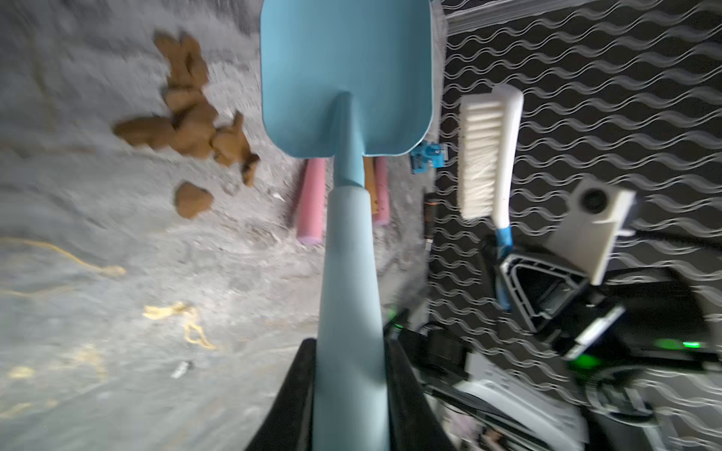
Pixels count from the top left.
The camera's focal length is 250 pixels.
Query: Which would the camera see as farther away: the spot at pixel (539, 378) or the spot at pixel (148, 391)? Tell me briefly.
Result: Looks like the spot at pixel (539, 378).
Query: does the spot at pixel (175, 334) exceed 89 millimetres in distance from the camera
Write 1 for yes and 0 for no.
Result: 1
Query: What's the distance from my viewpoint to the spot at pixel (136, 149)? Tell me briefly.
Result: 153 millimetres.
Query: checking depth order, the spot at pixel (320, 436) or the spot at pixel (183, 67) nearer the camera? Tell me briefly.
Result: The nearer one is the spot at pixel (320, 436).
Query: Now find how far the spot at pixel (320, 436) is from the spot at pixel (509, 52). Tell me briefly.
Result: About 863 millimetres, straight-line.
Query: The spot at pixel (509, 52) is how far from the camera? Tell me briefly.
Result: It's about 669 millimetres away.
